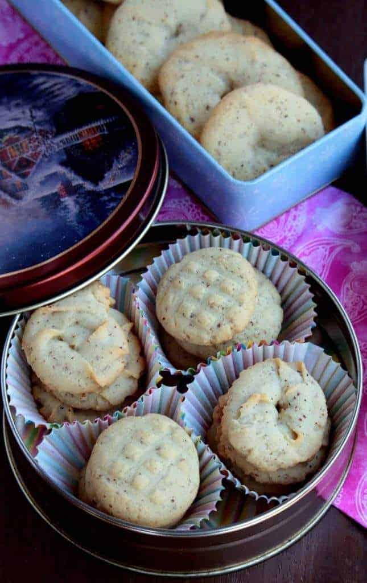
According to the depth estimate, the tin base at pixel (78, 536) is 41.5 cm from the camera.
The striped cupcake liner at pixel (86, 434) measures 7.4 cm across.
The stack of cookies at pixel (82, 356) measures 4.9 cm across.
